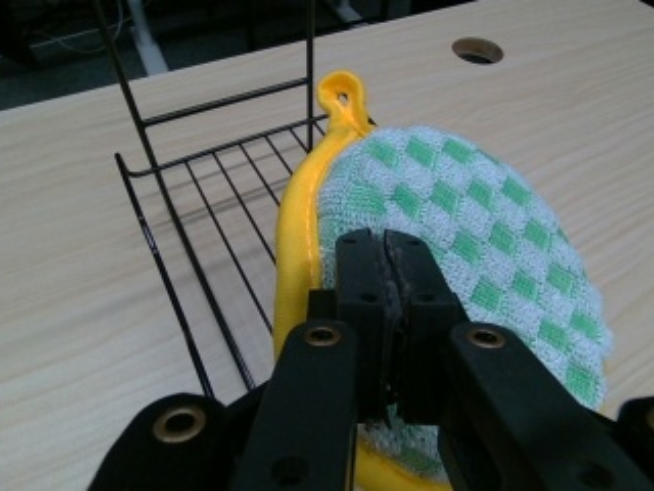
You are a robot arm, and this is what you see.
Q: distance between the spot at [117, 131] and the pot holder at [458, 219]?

29.9 cm

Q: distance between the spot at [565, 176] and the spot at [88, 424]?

33.6 cm

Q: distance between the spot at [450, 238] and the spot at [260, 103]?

27.9 cm

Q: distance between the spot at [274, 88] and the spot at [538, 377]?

24.9 cm

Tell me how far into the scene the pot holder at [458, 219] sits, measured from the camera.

13.5 cm

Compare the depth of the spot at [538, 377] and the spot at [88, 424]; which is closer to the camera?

the spot at [538, 377]

